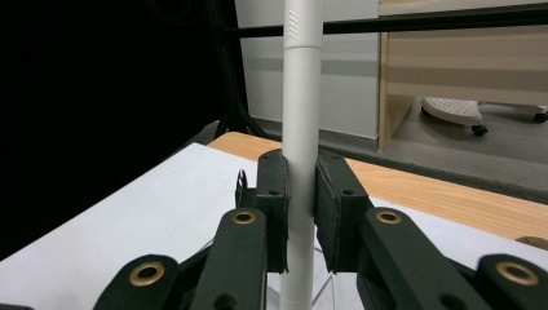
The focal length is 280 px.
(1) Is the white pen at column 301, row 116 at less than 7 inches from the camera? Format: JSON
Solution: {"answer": true}
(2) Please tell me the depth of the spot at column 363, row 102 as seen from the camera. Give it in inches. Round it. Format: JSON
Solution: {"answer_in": 57}
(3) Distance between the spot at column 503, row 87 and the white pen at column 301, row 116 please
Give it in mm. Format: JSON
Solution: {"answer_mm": 1366}
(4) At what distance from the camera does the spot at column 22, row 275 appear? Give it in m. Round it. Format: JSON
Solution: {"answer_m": 0.35}
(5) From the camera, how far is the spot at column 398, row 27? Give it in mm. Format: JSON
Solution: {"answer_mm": 883}
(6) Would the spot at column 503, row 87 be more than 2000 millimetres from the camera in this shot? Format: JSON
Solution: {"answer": false}
